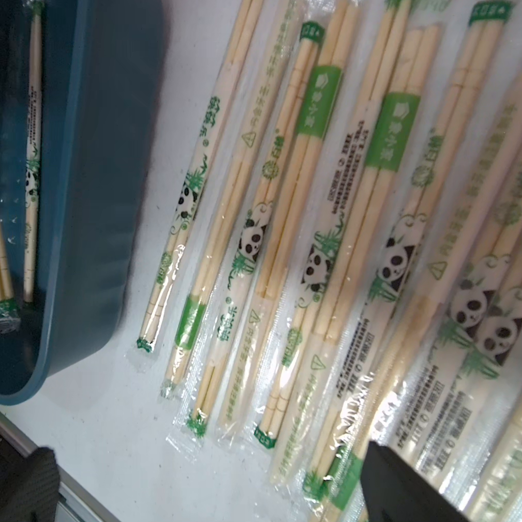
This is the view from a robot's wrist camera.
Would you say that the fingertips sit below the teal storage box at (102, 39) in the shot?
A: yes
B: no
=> A
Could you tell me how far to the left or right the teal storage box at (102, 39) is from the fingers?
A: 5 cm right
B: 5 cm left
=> B
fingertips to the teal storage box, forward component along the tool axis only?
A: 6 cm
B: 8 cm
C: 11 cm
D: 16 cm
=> C
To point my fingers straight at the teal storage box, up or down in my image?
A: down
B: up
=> B
